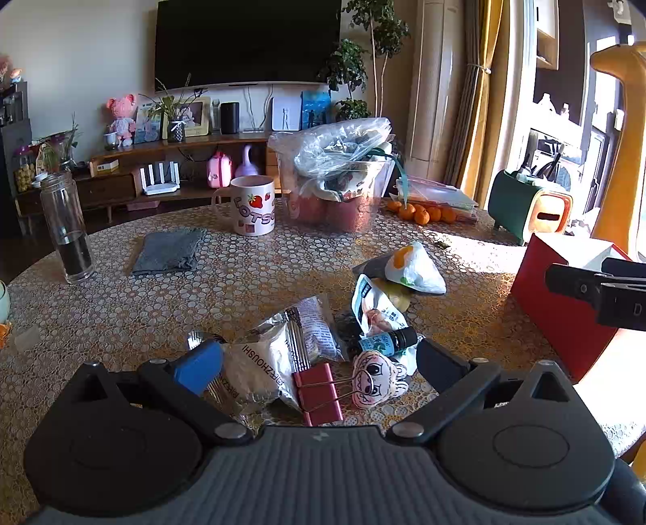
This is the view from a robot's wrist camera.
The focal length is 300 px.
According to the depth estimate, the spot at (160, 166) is 171 cm from the camera.
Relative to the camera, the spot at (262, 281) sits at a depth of 42 cm.
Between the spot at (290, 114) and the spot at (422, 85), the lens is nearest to the spot at (422, 85).
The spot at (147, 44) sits 135 cm from the camera.
